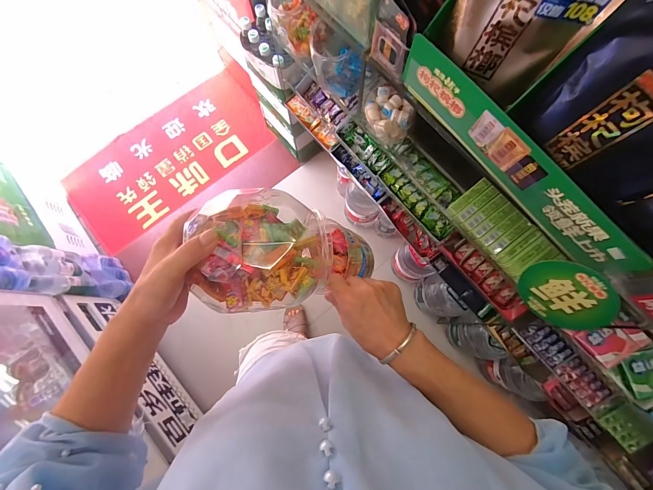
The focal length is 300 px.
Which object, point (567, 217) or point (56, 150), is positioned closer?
point (567, 217)

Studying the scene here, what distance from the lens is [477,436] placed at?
0.950 feet

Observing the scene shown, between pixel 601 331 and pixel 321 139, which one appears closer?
pixel 601 331

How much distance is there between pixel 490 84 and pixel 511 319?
55.4 cm

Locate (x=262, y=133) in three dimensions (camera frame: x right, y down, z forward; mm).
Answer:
(-358, -629, 1661)

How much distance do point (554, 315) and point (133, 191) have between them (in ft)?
6.186

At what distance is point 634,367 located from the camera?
21.27 inches

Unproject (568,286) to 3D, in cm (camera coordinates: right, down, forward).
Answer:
(28.9, 5.0, 35.7)

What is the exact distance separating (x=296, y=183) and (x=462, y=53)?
1058 mm

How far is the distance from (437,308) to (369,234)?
1.471ft

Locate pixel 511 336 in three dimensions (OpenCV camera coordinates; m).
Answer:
(0.531, 0.264, 0.858)

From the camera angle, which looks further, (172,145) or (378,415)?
(172,145)

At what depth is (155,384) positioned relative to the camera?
1.025 metres

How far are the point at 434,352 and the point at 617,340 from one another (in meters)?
0.451

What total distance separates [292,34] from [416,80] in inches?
14.42

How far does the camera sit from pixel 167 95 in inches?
70.27

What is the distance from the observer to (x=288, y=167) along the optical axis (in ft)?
4.900

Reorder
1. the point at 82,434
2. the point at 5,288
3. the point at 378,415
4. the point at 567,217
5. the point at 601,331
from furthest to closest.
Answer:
the point at 5,288 > the point at 601,331 > the point at 567,217 > the point at 82,434 > the point at 378,415

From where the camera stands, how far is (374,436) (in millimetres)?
209

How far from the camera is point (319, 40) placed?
26.58 inches

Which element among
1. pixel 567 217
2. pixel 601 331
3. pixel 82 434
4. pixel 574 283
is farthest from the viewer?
pixel 601 331

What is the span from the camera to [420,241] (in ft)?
3.082

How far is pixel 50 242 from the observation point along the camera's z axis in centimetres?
121.9
